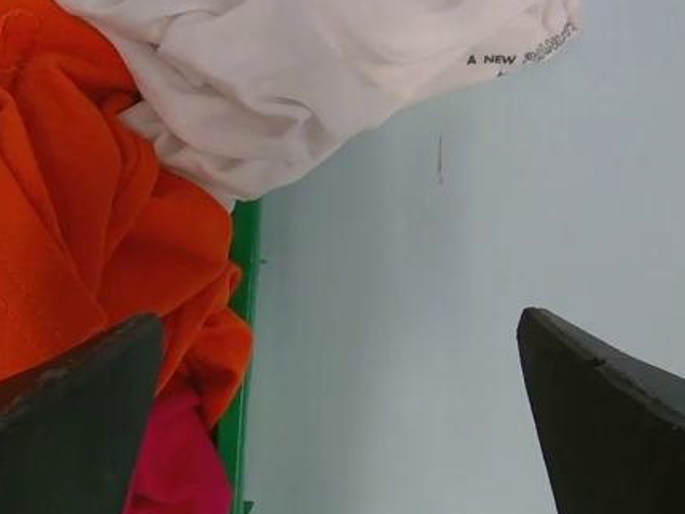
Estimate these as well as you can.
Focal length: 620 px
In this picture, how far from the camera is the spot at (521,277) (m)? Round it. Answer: Roughly 0.32 meters from the viewpoint.
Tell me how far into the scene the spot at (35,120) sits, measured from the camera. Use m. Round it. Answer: Approximately 0.19 meters.
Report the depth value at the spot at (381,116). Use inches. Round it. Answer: Depth: 10 inches.
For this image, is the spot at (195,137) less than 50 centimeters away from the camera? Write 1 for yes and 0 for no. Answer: 1
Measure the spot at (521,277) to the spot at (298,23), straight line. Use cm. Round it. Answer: 17 centimeters or so.
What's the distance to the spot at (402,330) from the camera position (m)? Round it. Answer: It's about 0.33 meters away.
